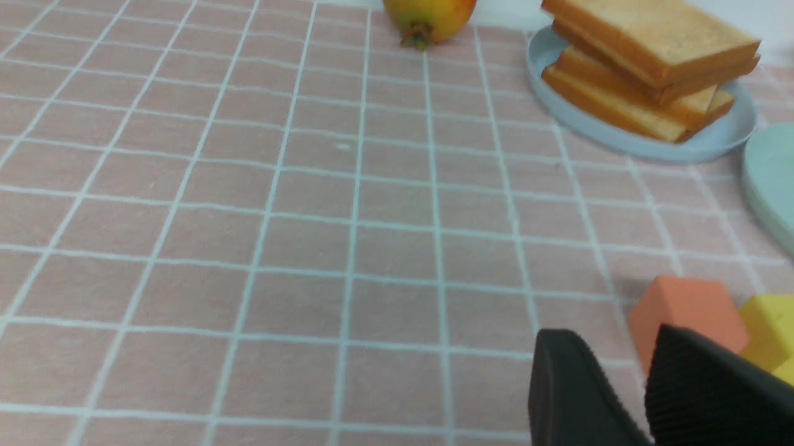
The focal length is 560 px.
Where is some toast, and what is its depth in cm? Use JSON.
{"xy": [668, 42], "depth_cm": 37.3}
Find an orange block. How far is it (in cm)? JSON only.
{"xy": [682, 302], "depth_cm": 25.2}
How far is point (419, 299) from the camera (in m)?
0.269
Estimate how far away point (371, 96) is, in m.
0.394
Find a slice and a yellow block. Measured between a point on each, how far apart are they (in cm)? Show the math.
Slice: pixel (635, 116), depth ≈ 39.9 cm
Yellow block: pixel (767, 310), depth ≈ 26.0 cm
Offset in the image plane ≈ 11.8 cm
Depth offset = 39.9 - 26.0 = 13.9 cm
Distance = √(offset in the image plane² + depth offset²) = √(11.8² + 13.9²) = 18.2 cm
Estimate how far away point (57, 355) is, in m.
0.215
